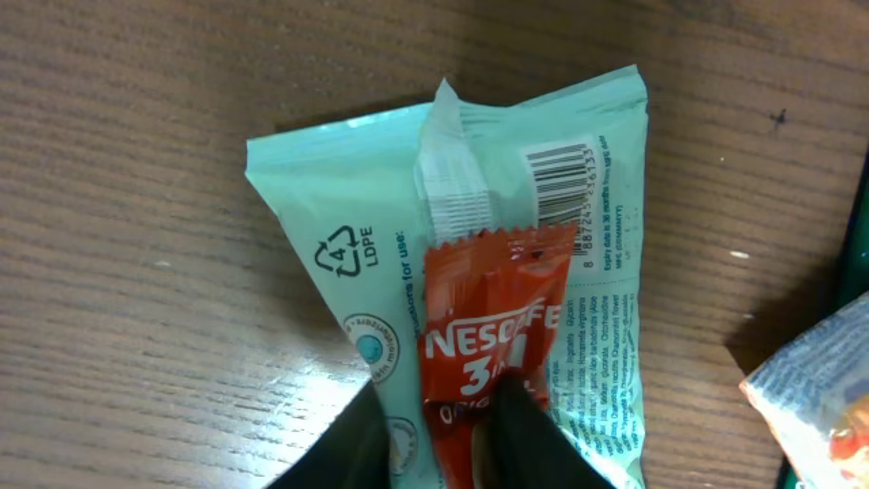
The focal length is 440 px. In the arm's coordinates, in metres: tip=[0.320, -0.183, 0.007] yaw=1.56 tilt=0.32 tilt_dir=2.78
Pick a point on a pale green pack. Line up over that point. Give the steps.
Pale green pack: at (372, 194)
Where the gripper would land: (434, 401)
Gap right in the image: about -0.012 m
Gap up in the image: about 0.045 m
Image right, in the arm's axes = (cos(yaw), sin(yaw)) = (cos(1.56), sin(1.56)) = (0.011, 1.000)
Image up, in the arm's axes = (-sin(yaw), cos(yaw)) = (-1.000, 0.011)
Move = gap right * image right + gap up * image up = -0.012 * (0.011, 1.000) + 0.045 * (-1.000, 0.011) = (-0.045, -0.012) m
New position = tip + move = (0.320, -0.183) + (-0.045, -0.012) = (0.275, -0.195) m
Length of the move = sqrt((-0.045)^2 + (-0.012)^2) = 0.047 m
Lined up before moving (within 0.02 m)? 0.047 >= 0.02, so no
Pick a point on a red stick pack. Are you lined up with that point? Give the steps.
Red stick pack: at (496, 273)
Where the gripper would land: (434, 401)
Gap right in the image: about 0.010 m
Gap up in the image: about 0.031 m
Image right, in the arm's axes = (cos(yaw), sin(yaw)) = (cos(1.56), sin(1.56)) = (0.011, 1.000)
Image up, in the arm's axes = (-sin(yaw), cos(yaw)) = (-1.000, 0.011)
Move = gap right * image right + gap up * image up = 0.010 * (0.011, 1.000) + 0.031 * (-1.000, 0.011) = (-0.031, 0.010) m
New position = tip + move = (0.320, -0.183) + (-0.031, 0.010) = (0.289, -0.173) m
Length of the move = sqrt((-0.031)^2 + 0.010^2) = 0.033 m
Lined up (within 0.02 m)? 0.033 >= 0.02, so no
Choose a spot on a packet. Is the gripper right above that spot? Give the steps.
Packet: at (807, 387)
Where the gripper would land: (434, 401)
Gap right in the image: about 0.084 m
Gap up in the image: about 0.002 m
Image right, in the arm's axes = (cos(yaw), sin(yaw)) = (cos(1.56), sin(1.56)) = (0.011, 1.000)
Image up, in the arm's axes = (-sin(yaw), cos(yaw)) = (-1.000, 0.011)
Move = gap right * image right + gap up * image up = 0.084 * (0.011, 1.000) + 0.002 * (-1.000, 0.011) = (-0.001, 0.084) m
New position = tip + move = (0.320, -0.183) + (-0.001, 0.084) = (0.319, -0.099) m
Length of the move = sqrt((-0.001)^2 + 0.084^2) = 0.084 m
Lined up (within 0.02 m)? 0.084 >= 0.02, so no
